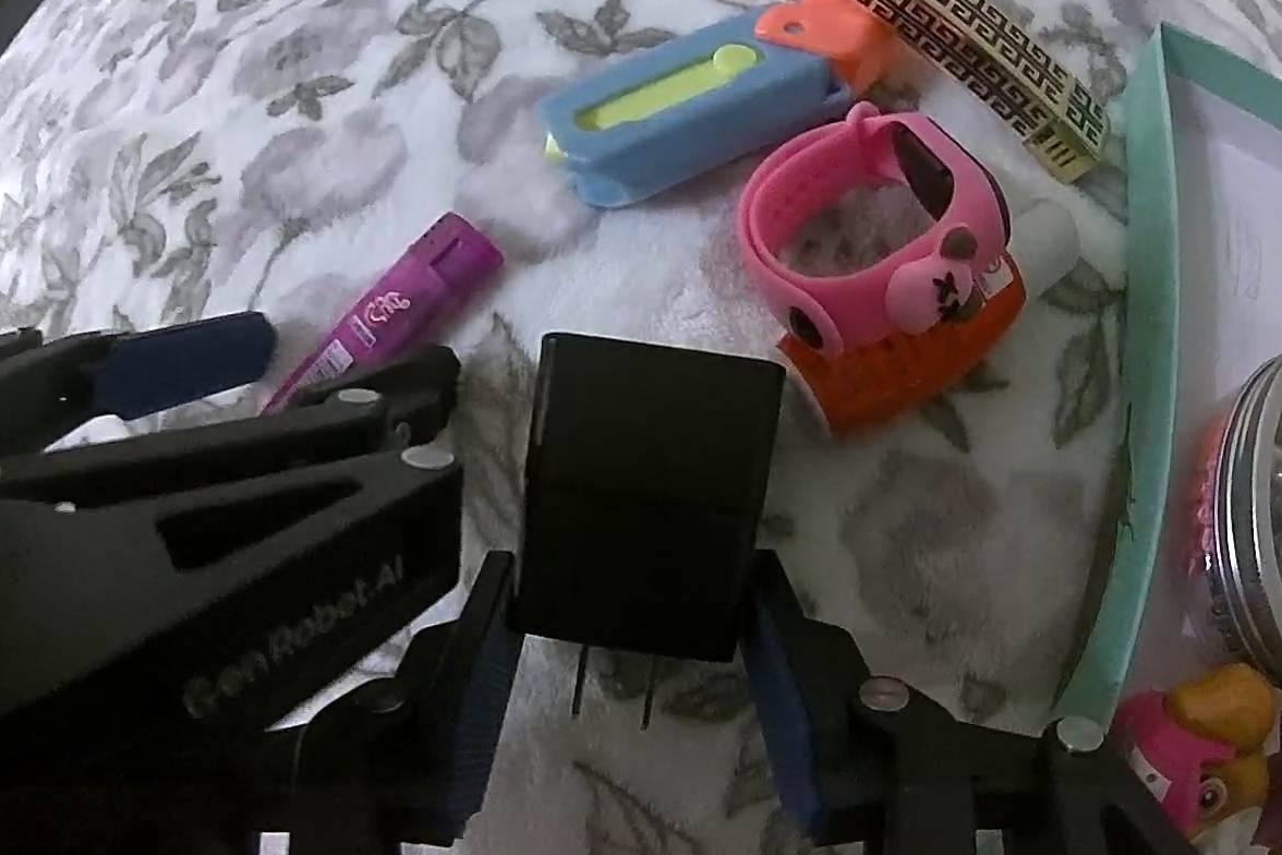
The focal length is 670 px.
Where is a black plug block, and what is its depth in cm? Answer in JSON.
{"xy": [651, 444], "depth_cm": 10.7}
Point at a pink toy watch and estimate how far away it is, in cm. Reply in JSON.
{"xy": [929, 281], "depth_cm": 9.7}
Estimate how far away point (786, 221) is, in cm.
13.7
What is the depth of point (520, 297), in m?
0.15
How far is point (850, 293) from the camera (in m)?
0.10
